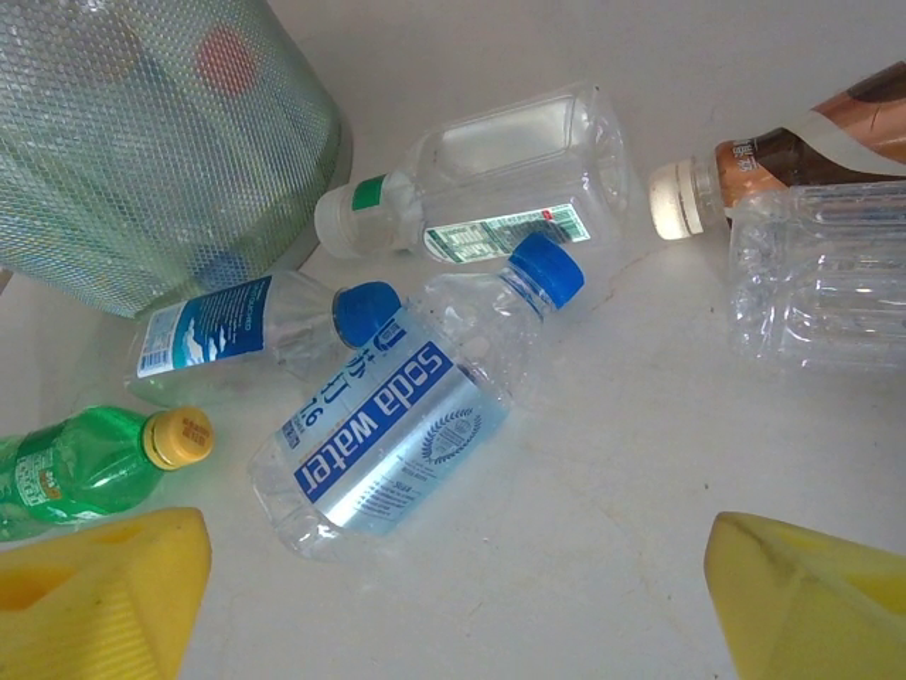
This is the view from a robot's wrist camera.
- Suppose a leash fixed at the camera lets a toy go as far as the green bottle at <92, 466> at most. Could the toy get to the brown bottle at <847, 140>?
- Yes
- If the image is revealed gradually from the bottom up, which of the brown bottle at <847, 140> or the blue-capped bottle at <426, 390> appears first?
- The blue-capped bottle
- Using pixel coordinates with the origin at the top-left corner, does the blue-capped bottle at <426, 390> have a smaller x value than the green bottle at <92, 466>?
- No
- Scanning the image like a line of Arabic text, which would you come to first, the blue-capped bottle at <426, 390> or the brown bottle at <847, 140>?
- The brown bottle
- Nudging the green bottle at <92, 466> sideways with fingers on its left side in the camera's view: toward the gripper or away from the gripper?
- Toward the gripper
